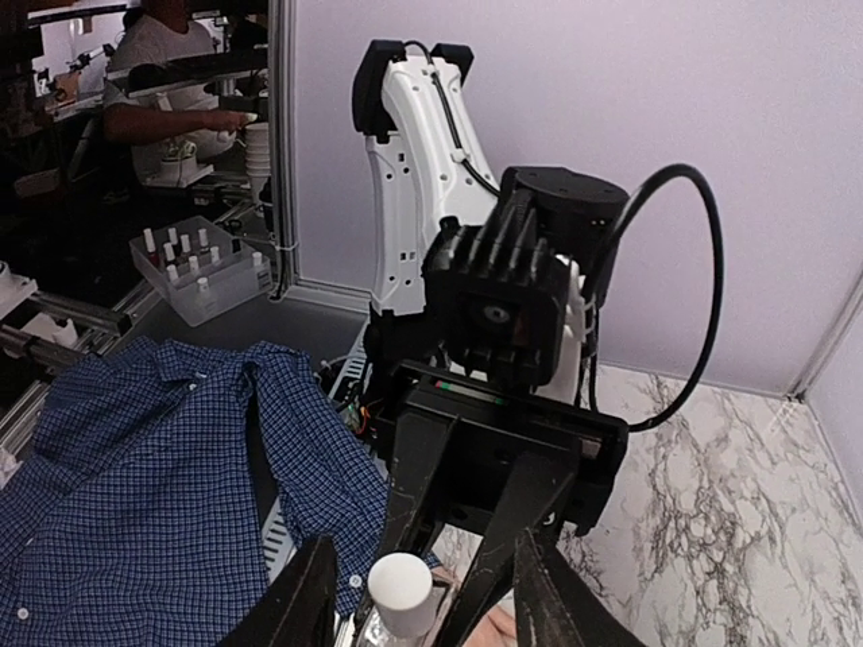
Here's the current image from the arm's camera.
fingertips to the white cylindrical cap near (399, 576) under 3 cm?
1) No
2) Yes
2) Yes
